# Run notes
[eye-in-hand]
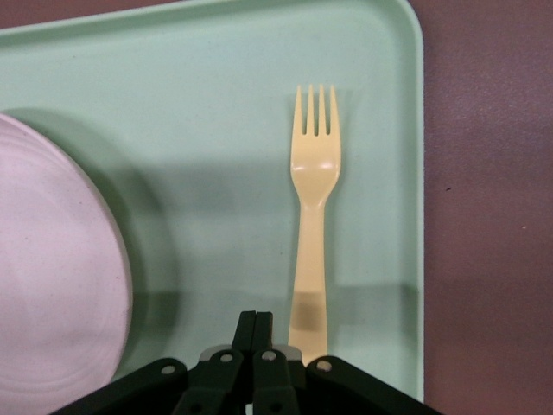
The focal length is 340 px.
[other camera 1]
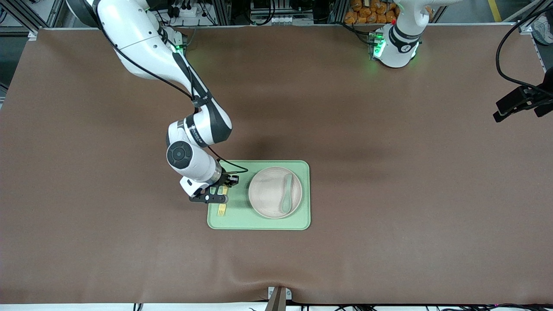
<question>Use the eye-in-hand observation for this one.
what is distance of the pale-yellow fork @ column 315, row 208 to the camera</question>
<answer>0.172 meters or so.</answer>
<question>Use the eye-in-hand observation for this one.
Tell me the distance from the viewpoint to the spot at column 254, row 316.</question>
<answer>Around 0.155 meters.</answer>
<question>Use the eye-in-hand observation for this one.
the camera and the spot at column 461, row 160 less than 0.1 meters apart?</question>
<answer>no</answer>
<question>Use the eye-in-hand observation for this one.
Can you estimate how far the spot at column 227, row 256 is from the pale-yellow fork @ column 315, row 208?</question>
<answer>About 0.057 meters, straight-line.</answer>
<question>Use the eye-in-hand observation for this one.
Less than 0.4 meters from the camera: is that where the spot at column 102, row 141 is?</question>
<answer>yes</answer>
